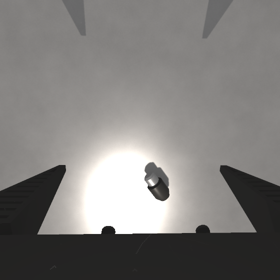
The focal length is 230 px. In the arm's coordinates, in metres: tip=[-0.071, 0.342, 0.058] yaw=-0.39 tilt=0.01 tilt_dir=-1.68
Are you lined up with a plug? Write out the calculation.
Plug: at (157, 186)
Where the gripper would land: (138, 125)
Offset right in the image: about 0.023 m
Offset up in the image: about -0.069 m
Image right, in the arm's axes = (cos(yaw), sin(yaw)) = (cos(-0.39), sin(-0.39)) = (0.925, -0.380)
Image up, in the arm's axes = (-sin(yaw), cos(yaw)) = (0.380, 0.925)
Move = offset right * image right + offset up * image up = 0.023 * (0.925, -0.380) + (-0.069) * (0.380, 0.925) = (-0.005, -0.073) m
Goal = tip + move = (-0.071, 0.342) + (-0.005, -0.073) = (-0.076, 0.269) m
Length of the move = sqrt((-0.005)^2 + (-0.073)^2) = 0.073 m
Lined up (within 0.02 m)? 0.073 >= 0.02, so no
